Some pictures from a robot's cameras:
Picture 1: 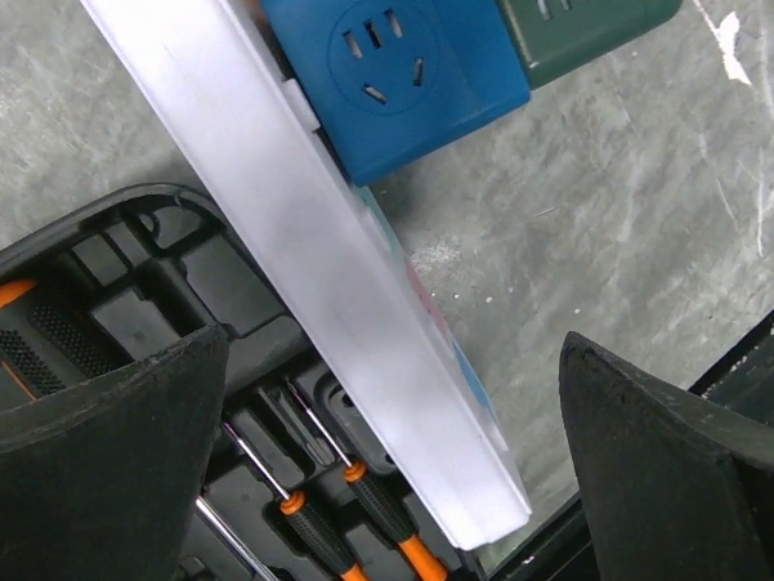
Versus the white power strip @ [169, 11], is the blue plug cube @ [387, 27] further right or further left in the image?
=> Right
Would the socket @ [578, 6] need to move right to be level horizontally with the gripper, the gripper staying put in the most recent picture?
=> No
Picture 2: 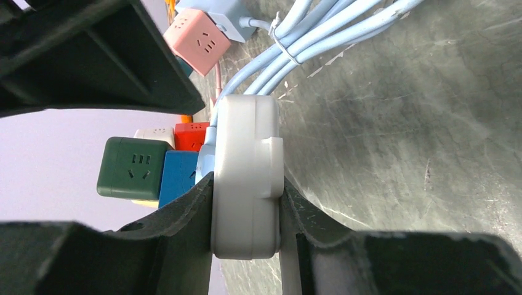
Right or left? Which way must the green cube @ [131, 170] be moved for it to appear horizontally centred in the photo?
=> Right
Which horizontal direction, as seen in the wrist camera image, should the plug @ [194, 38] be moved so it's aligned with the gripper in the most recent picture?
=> Right
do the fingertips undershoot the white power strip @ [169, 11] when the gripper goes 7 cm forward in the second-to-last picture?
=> No
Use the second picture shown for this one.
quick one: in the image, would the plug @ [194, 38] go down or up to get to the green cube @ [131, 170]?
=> Down
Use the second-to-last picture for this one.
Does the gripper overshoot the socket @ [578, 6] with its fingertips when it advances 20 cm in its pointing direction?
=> Yes
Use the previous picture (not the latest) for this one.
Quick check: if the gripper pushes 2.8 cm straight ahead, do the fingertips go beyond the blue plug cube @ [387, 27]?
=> No
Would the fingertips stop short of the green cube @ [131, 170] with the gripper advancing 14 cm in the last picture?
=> No
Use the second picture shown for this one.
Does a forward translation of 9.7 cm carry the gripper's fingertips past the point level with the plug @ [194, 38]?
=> No
